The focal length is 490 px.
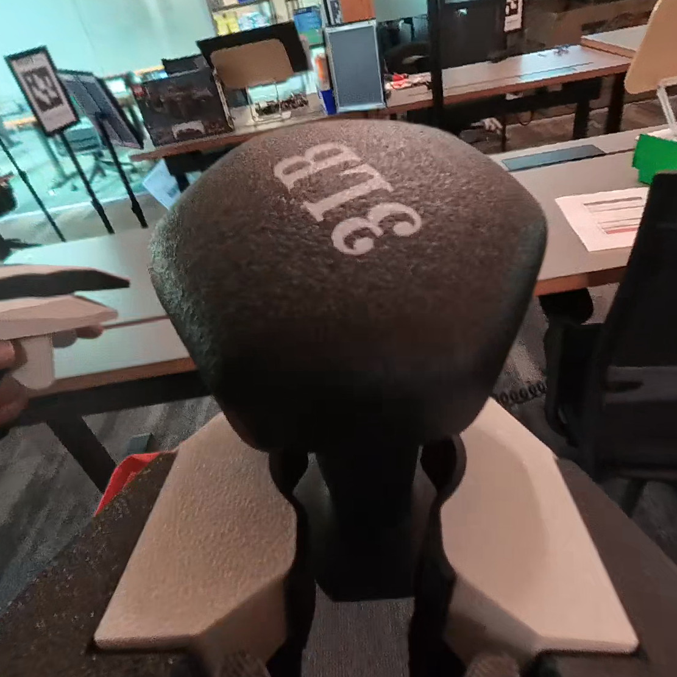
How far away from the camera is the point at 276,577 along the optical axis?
0.220 ft

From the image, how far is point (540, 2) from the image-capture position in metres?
4.198

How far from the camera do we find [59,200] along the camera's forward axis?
205.98 inches

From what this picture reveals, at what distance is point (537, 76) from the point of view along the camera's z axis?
2428mm

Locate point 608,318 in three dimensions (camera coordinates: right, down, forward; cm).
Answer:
(44.8, -2.8, 79.2)

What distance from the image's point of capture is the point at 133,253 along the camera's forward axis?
4.748 feet

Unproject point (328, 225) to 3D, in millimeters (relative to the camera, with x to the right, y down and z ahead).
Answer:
(-1, -16, 75)

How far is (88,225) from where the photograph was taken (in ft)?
14.586

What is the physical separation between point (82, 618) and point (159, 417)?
213.6cm

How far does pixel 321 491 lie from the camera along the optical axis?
0.385 feet

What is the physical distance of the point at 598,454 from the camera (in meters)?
0.959

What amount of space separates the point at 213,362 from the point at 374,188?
3.6 centimetres

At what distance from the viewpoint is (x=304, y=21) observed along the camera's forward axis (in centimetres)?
450.5

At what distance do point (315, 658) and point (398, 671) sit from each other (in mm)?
208

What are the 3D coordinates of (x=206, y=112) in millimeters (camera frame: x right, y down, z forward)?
(-614, -1042, 2534)
